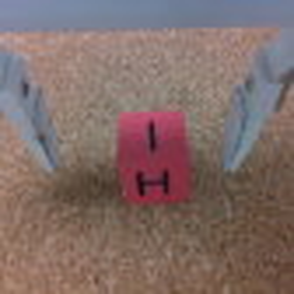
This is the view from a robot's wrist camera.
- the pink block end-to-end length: 4.4cm
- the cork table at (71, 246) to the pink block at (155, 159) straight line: 6.6cm
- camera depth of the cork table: 18.6cm
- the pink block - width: 3.1cm
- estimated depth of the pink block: 16.2cm
